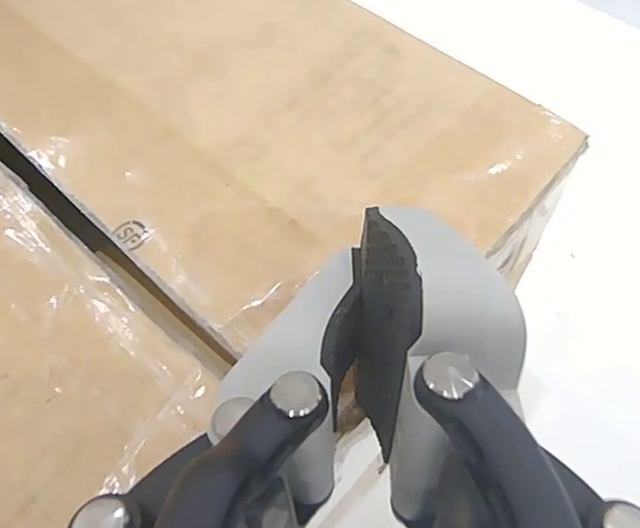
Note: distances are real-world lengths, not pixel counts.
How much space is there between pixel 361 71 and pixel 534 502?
13.9 centimetres

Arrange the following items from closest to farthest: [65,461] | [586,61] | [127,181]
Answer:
[65,461]
[127,181]
[586,61]

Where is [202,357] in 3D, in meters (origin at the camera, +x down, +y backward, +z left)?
(0.023, -0.134, 0.030)

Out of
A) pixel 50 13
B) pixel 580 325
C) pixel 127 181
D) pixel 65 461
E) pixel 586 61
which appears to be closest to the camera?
pixel 65 461

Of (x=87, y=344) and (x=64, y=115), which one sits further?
(x=64, y=115)

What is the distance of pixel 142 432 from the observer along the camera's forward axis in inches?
4.92

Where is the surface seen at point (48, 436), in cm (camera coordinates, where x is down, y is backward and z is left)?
(4.0, -12.7, 6.3)

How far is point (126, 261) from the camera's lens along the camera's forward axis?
0.490 feet

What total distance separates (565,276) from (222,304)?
23.4 centimetres

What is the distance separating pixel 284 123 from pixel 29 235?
77 mm

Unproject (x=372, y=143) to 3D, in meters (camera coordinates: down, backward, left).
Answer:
(-0.034, -0.154, -0.013)

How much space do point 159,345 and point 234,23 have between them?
0.115 m

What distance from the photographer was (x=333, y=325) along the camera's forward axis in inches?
4.04

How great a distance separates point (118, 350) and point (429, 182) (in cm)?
9.1

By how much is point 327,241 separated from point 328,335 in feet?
0.147

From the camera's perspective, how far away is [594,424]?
0.852 feet

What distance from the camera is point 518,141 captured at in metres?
0.149

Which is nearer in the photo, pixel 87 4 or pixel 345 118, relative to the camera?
pixel 345 118

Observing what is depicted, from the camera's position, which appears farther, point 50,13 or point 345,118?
point 50,13

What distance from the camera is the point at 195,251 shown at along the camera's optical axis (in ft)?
0.471

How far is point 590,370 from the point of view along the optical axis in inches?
10.73

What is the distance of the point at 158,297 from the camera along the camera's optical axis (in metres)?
0.144

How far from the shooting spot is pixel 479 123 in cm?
15.4
